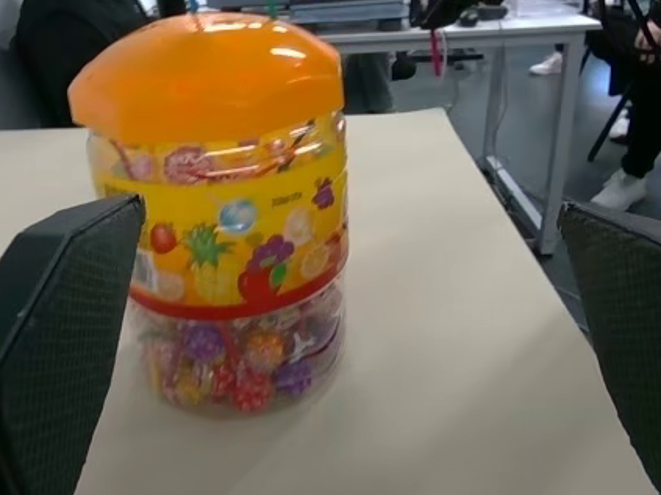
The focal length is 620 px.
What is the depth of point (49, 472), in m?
0.07
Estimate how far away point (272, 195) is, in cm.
31.0
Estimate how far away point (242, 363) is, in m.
0.35
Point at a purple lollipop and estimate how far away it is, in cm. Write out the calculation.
Location: (205, 342)
Endpoints: (183, 344), (224, 344)
Apparent size = 224 − 183 = 41 px
True size ≈ 2.3 cm
Depth = focal length × true size / apparent size = 620 × 2.3 / 41 = 34.8 cm
